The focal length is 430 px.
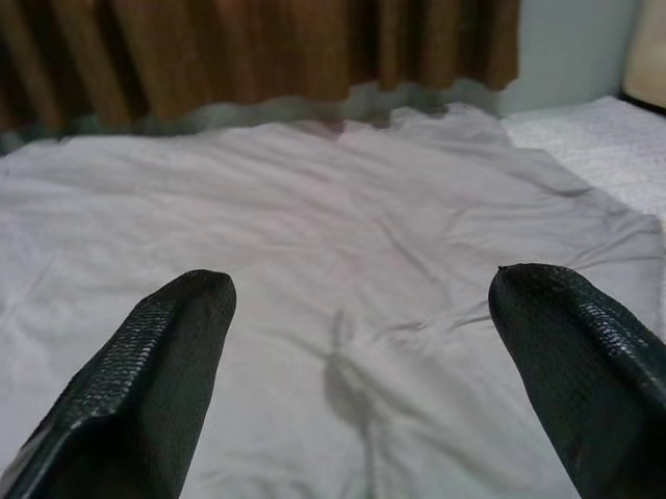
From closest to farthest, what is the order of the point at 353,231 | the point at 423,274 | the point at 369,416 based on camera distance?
1. the point at 369,416
2. the point at 423,274
3. the point at 353,231

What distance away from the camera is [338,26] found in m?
0.905

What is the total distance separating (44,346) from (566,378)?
0.598 metres

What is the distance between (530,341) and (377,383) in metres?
0.314

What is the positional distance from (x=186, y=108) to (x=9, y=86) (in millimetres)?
397

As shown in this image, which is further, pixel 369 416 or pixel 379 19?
pixel 379 19

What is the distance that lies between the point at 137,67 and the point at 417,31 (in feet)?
2.148

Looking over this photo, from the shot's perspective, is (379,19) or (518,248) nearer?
(518,248)

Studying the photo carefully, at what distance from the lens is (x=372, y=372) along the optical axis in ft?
1.283

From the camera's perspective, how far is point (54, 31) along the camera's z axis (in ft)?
3.039

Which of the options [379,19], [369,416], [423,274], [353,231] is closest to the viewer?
[369,416]

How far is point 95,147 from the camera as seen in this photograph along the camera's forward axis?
1010mm

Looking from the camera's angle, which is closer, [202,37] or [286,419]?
[286,419]

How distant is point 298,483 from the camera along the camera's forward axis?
0.366 m

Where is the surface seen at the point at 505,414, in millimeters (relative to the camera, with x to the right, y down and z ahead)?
(150, 149, 374)

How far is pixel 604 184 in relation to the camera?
807 mm

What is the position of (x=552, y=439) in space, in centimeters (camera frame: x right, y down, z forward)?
(4.1, 3.6, 7.9)

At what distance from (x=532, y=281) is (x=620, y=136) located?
111.4 centimetres

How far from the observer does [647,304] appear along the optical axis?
47.4 cm

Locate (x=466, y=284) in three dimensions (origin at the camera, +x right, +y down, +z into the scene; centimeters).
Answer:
(16.9, 4.8, 55.3)

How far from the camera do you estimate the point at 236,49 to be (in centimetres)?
98.7

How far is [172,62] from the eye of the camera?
3.212 ft

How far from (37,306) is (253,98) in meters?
0.699
